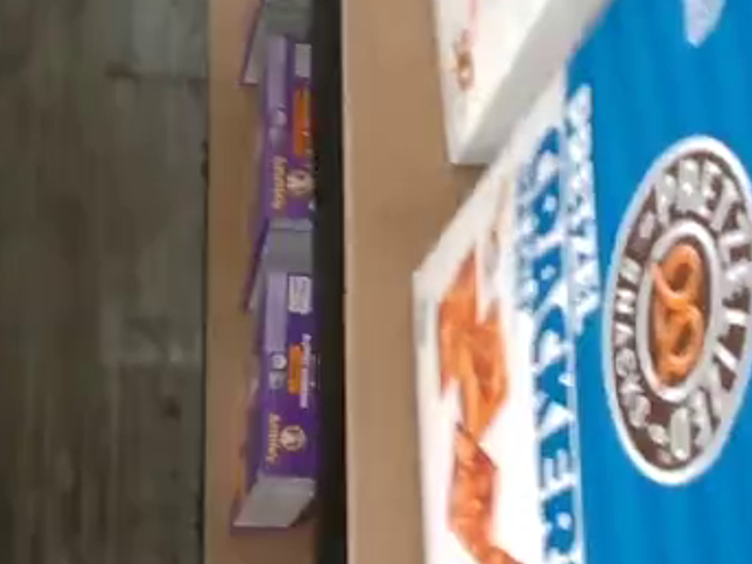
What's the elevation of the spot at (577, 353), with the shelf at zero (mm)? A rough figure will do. approximately 135mm
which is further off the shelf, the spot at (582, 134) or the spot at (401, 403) the spot at (582, 134)
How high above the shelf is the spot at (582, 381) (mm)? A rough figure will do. approximately 136mm
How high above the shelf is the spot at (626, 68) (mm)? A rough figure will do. approximately 164mm
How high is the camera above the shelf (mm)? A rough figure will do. approximately 367mm
